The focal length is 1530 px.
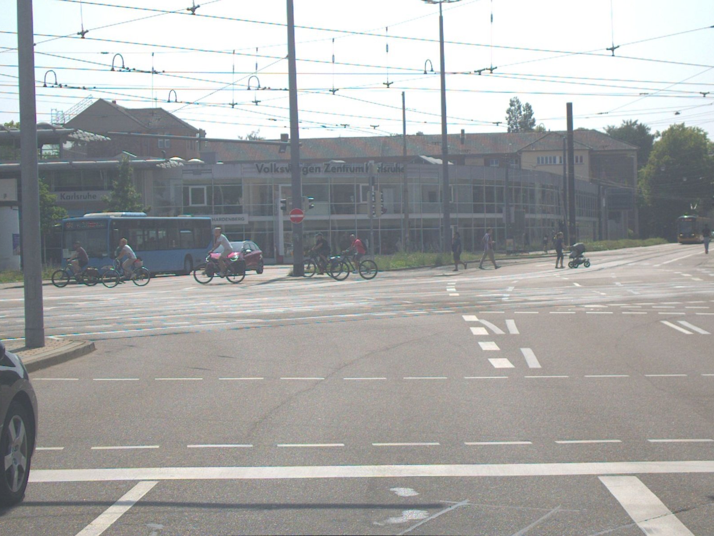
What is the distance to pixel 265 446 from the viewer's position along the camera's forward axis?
453 inches

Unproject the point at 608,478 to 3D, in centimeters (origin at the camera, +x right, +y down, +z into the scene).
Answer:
(165, 137, 1007)

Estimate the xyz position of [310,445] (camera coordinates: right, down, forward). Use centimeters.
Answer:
(-35, 134, 1162)

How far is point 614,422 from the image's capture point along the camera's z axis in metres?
13.2

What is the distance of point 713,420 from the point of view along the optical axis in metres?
13.3

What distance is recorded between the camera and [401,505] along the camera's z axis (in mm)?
8852

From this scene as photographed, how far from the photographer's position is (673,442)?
1177 centimetres

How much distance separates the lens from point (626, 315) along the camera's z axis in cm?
2876

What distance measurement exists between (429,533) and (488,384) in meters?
8.61

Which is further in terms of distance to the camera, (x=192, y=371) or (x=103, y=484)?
(x=192, y=371)

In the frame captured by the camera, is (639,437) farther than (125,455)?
Yes

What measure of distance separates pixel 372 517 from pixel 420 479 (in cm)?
137

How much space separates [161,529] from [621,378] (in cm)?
1023

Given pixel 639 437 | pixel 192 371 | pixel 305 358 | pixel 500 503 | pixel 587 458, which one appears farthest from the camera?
pixel 305 358

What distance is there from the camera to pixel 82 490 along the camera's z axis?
947 centimetres

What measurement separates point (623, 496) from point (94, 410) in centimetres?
604

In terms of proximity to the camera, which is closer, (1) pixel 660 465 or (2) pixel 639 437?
(1) pixel 660 465

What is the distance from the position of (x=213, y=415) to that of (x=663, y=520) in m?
5.83

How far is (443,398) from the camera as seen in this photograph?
15.2 m

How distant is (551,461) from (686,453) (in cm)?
113

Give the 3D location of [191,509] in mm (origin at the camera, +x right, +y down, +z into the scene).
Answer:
(-949, 1374, 8765)

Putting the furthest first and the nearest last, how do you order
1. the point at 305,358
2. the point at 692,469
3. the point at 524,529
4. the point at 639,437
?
the point at 305,358 → the point at 639,437 → the point at 692,469 → the point at 524,529

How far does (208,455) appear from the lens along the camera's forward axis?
36.1 feet
